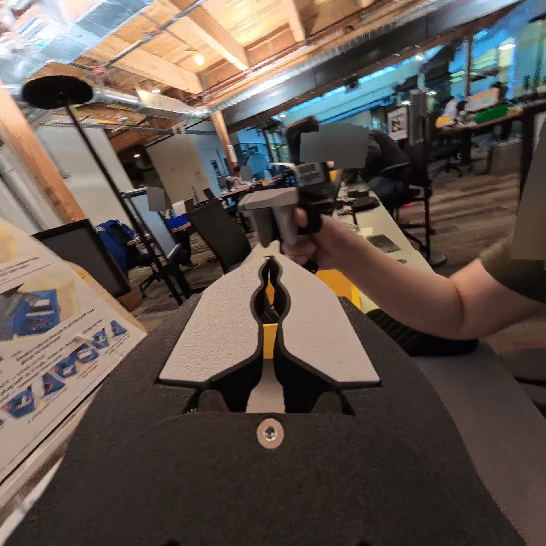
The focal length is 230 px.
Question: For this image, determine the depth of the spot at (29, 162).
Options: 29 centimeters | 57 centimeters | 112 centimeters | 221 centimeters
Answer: 221 centimeters

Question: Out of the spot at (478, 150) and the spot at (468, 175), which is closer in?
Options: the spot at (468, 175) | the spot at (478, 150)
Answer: the spot at (468, 175)

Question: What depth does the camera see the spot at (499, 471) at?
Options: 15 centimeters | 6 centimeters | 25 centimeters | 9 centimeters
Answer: 25 centimeters

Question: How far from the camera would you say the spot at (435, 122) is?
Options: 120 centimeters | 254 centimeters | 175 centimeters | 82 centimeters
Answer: 175 centimeters

